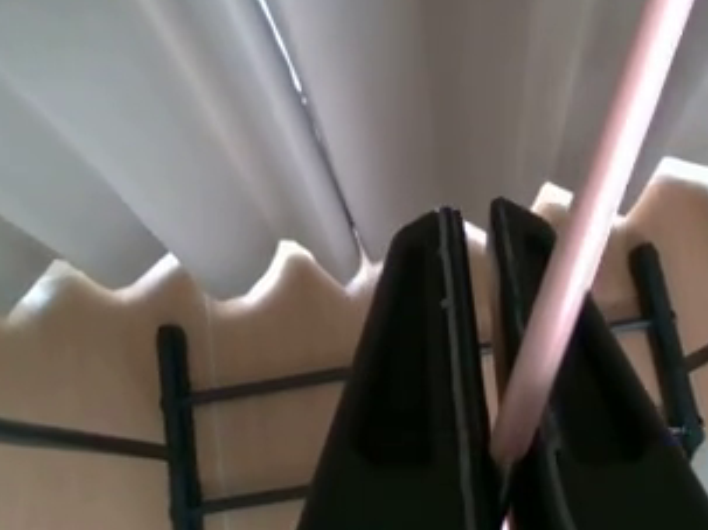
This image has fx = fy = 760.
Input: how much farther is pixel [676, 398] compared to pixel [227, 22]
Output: 43.9 cm
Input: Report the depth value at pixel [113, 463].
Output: 114.7 cm
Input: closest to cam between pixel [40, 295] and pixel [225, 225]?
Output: pixel [225, 225]
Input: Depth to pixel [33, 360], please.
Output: 121.2 cm
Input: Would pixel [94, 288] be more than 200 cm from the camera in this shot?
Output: no
